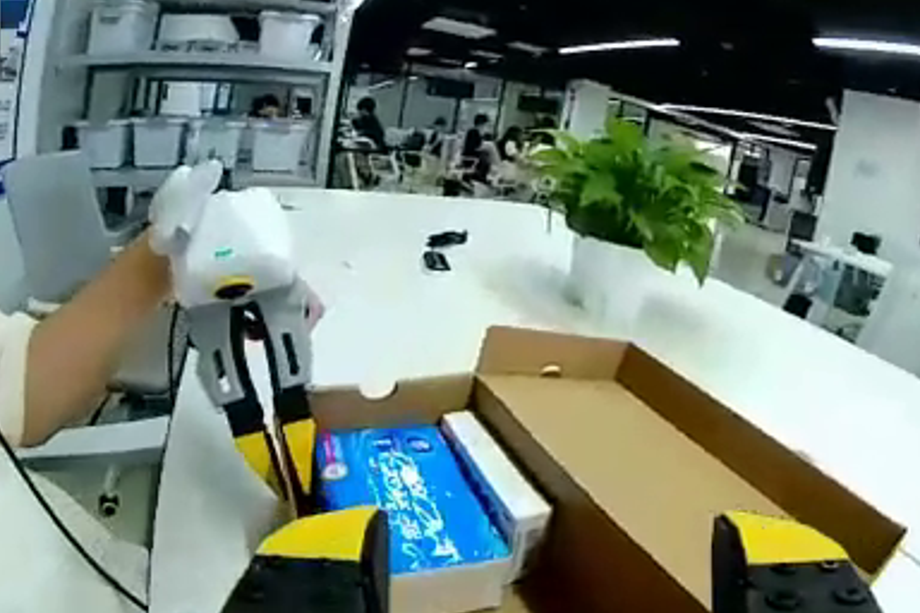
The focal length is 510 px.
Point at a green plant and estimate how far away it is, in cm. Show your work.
Pixel: (628, 190)
Edge pixels: (612, 243), (654, 141)
Apparent size = sqrt((654 - 612)^2 + (243 - 141)^2) = 110 px
Physical size ≈ 18.3 cm
Distance from the camera = focal length * physical size / apparent size = 510 * 18.3 / 110 = 84.8 cm
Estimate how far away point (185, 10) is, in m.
2.563
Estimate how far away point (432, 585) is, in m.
0.236
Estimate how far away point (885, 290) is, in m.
0.983
